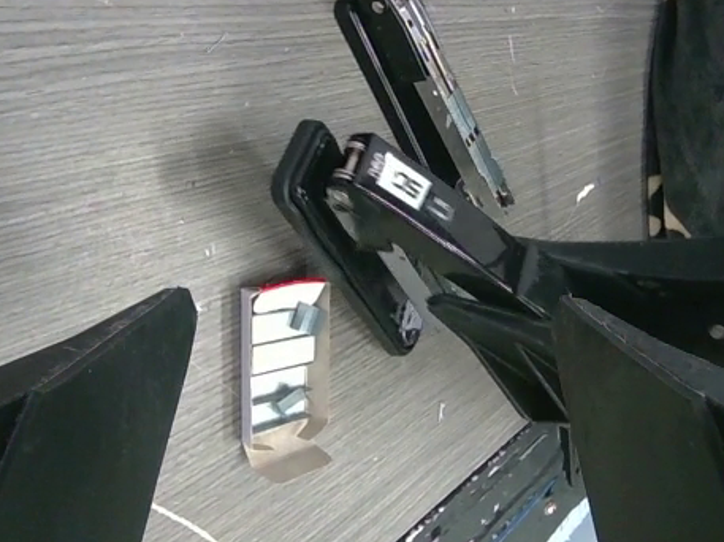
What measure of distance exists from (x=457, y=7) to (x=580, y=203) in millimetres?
206

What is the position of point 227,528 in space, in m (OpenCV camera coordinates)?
(-0.058, 0.110, 0.275)

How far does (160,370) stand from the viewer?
12.9 centimetres

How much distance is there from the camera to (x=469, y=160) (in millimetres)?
320

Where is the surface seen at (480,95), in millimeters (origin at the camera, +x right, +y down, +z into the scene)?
(73, -107, 373)

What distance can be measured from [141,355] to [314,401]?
0.567 ft

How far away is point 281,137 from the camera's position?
27.0 centimetres

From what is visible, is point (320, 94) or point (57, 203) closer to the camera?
point (57, 203)

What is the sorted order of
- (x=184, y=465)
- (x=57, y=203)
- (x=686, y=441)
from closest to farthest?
(x=686, y=441), (x=57, y=203), (x=184, y=465)

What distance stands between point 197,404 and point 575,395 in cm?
17.0

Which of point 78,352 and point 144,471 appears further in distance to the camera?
point 144,471

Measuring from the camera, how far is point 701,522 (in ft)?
0.269

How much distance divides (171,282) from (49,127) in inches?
2.79

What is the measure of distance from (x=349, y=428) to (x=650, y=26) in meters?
0.469

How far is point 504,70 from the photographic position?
38.8 centimetres

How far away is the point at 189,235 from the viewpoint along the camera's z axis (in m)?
0.245

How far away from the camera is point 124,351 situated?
0.363 feet

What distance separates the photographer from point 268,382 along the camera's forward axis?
0.272 meters

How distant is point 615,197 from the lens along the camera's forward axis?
1.749ft

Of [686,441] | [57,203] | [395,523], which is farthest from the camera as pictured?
[395,523]

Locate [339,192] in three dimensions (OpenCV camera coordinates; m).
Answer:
(-0.008, -0.027, 0.212)

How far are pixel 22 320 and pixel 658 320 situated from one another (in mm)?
240

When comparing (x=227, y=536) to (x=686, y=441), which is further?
(x=227, y=536)
